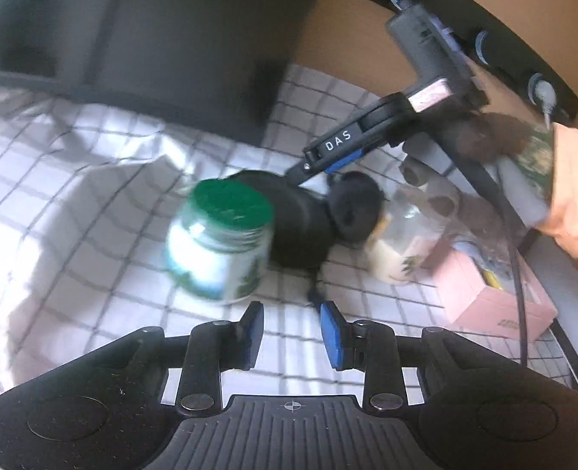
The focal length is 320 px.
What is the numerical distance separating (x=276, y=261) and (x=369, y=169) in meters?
0.23

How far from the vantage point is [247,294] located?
0.25m

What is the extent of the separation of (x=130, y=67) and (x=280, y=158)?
0.22 meters

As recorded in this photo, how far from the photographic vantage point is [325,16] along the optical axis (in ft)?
1.15

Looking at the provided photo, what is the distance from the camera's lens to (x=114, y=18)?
233 mm

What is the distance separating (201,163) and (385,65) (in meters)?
0.29

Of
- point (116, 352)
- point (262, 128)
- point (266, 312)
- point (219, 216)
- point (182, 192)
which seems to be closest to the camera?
point (116, 352)

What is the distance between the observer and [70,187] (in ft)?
0.74

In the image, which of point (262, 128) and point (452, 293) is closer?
point (262, 128)

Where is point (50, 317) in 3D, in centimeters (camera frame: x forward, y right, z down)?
(17.5, -16.9, 5.9)

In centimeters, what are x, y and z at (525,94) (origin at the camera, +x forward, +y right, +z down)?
(38.1, 38.8, -22.9)

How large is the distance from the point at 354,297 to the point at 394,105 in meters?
0.20

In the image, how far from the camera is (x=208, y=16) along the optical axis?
0.805 feet

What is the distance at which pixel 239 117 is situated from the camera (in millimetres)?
302

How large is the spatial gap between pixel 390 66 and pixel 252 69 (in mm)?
225

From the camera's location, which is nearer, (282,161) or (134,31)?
(134,31)

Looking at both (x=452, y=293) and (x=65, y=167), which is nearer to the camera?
(x=65, y=167)

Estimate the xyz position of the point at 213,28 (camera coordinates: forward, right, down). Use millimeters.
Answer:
(252, -72, -195)

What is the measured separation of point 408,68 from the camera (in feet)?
1.29

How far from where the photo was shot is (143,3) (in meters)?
0.23

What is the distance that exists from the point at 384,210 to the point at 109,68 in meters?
0.34

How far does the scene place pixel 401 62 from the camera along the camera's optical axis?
38.7 centimetres

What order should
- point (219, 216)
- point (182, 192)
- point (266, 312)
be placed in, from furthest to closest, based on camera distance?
point (182, 192), point (266, 312), point (219, 216)
